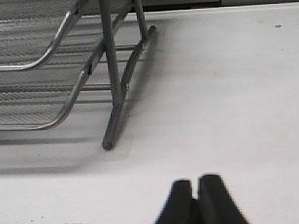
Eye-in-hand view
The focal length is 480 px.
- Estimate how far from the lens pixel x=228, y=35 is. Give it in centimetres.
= 62.5
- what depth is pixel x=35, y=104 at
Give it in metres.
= 0.530
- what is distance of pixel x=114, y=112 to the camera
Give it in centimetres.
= 47.4
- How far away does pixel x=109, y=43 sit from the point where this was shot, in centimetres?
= 46.1
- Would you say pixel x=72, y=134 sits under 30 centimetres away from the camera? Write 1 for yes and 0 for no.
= 0
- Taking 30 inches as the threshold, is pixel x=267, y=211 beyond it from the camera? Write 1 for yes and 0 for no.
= 0
